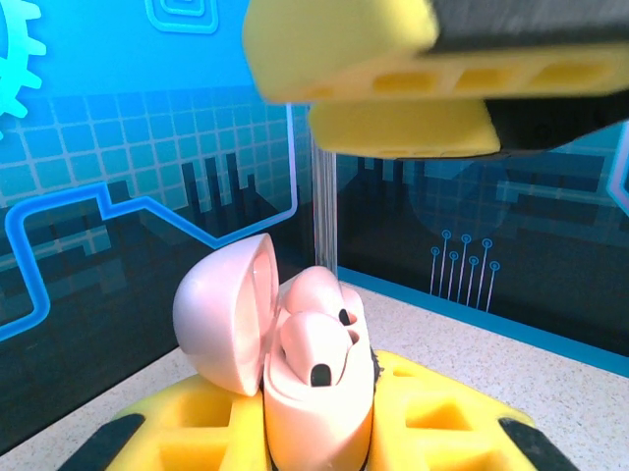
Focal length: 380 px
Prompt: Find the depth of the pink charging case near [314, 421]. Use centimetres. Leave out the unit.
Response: 6.0

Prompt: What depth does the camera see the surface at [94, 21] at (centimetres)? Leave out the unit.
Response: 45.2

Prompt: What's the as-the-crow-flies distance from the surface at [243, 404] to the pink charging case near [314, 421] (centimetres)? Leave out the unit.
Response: 1.3

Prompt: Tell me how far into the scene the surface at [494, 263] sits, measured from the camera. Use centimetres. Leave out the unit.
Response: 67.1

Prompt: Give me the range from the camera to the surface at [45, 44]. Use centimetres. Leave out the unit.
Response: 42.0

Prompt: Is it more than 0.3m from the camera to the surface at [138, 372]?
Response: Yes.

